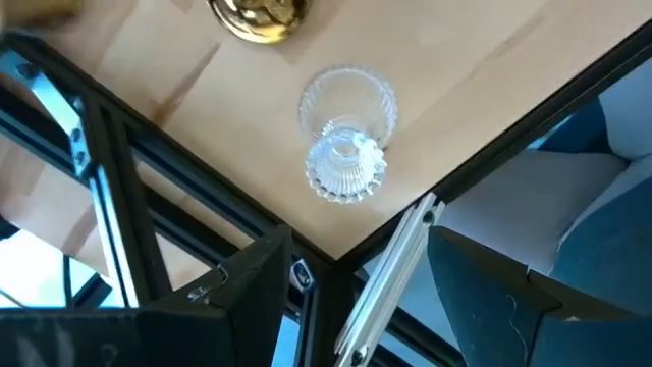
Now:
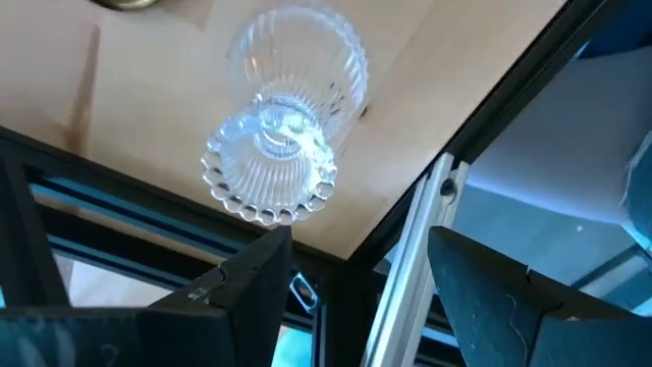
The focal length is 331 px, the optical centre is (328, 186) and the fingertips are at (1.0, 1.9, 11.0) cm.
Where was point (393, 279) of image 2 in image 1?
[372, 283]
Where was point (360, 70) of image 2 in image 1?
[392, 121]
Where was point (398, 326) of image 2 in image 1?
[368, 324]
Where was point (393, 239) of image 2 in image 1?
[376, 250]
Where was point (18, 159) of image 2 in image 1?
[122, 119]
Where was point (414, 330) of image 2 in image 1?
[378, 330]
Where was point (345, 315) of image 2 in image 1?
[332, 303]
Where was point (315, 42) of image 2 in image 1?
[366, 95]
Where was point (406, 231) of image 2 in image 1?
[391, 244]
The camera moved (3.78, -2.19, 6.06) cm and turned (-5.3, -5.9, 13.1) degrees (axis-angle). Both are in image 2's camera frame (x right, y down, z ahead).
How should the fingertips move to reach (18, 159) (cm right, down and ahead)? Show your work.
Same point in image 1: (122, 119)
Lens distortion: small
With the camera's turn undone = (122, 119) rotated by (5.3, 5.9, -13.1) degrees = (151, 135)
Parallax in x = 151 - 18 = 133 px
Pixels from centre = 151 - 328 = -177 px
Depth = (focal length × move right - pixels from centre × move ahead) / parallax = (331 × 3.78 - (-177) × 6.06) / 133 = (1251.18 - (-1072.62)) / 133 = 2323.8 / 133 = 17.5 cm
Right of the camera ≈ -16.6 cm
Down from the camera ≈ -1.4 cm
Offset = (right, down, depth) - fingertips = (-16.6, -1.4, 17.5) - (1.0, 1.9, 11.0) = (-17.6, -3.3, 6.5) cm
Between the fingers? no
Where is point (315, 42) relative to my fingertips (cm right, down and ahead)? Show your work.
Same point in image 1: (366, 95)
Lens distortion: small
With the camera's turn undone = (366, 95) rotated by (5.3, 5.9, -13.1) degrees = (376, 49)
Parallax in x = 376 - 315 = 61 px
Pixels from centre = 376 - 328 = 48 px
Depth = (focal length × move right - pixels from centre × move ahead) / parallax = (331 × 3.78 - 48 × 6.06) / 61 = (1251.18 - 290.88) / 61 = 960.3 / 61 = 15.7 cm
Right of the camera = (x - centre x) × depth / focal length = (315 - 328) × 15.7 / 331 = -0.6 cm
Down from the camera = (y - centre y) × depth / focal length = (42 - 186) × 15.7 / 331 = -6.8 cm
Offset = (right, down, depth) - fingertips = (-0.6, -6.8, 15.7) - (1.0, 1.9, 11.0) = (-1.6, -8.7, 4.7) cm
Between the fingers? no
